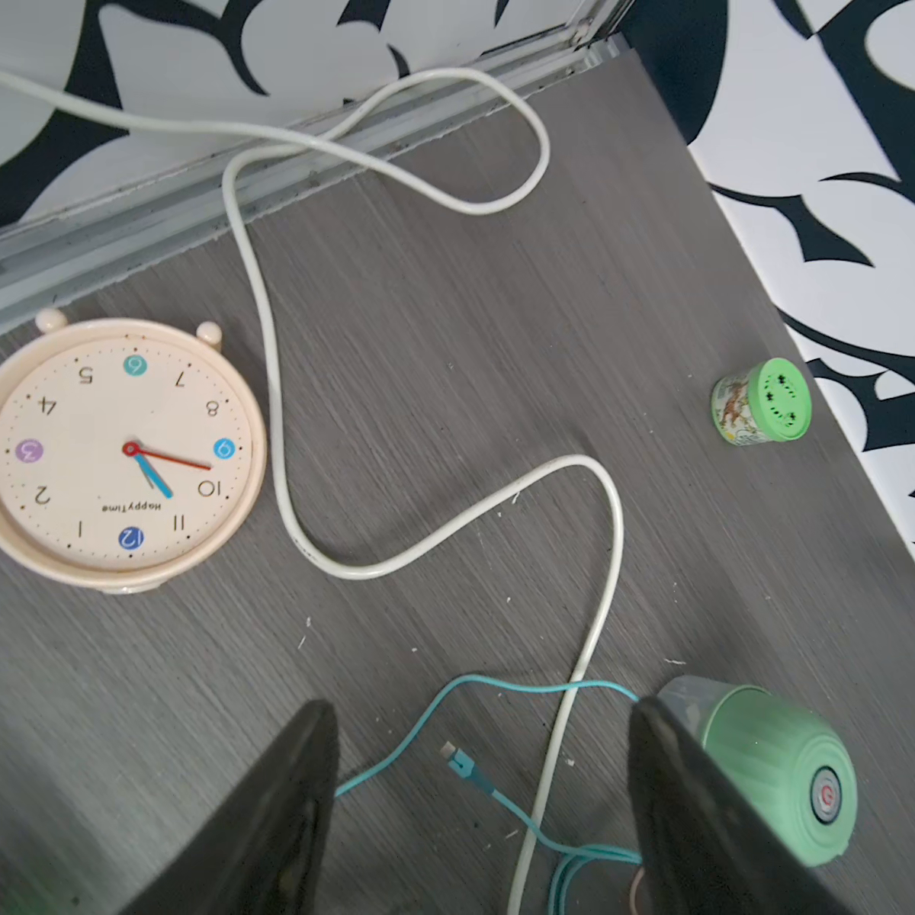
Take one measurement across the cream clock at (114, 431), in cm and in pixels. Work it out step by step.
True size ≈ 12.1 cm
Opposite edges: (103, 591), (123, 319)
Size in pixels = √((123 - 103)² + (591 - 319)²) = 273 px
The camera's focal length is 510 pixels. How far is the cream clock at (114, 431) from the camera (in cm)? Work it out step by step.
Depth = focal length · true size / size in pixels = 510 · 12.1 / 273 = 22.6 cm
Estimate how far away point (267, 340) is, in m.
0.312
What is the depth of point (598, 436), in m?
0.411
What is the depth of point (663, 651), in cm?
40.3
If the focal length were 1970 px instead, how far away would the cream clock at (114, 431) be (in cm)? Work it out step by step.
Depth = focal length · true size / size in pixels = 1970 · 12.1 / 273 = 87.3 cm
